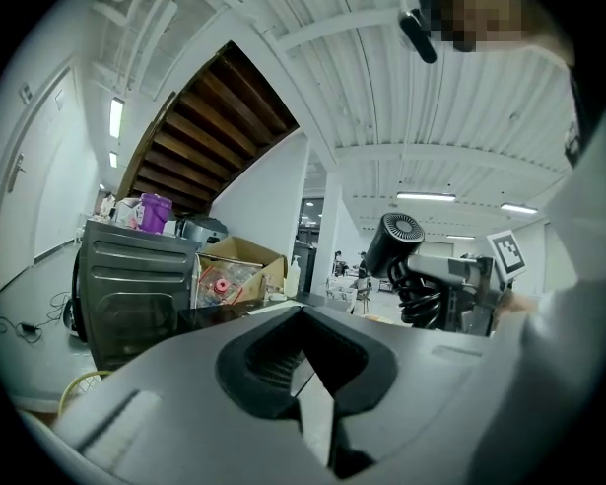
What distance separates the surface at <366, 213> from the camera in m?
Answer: 4.60 metres
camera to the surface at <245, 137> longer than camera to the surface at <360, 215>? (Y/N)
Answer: N
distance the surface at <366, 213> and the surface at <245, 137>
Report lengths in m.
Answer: 4.12 metres
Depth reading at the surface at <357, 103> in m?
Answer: 1.29 metres
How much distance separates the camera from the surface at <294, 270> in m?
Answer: 1.12 metres
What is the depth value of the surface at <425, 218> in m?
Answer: 3.97 metres
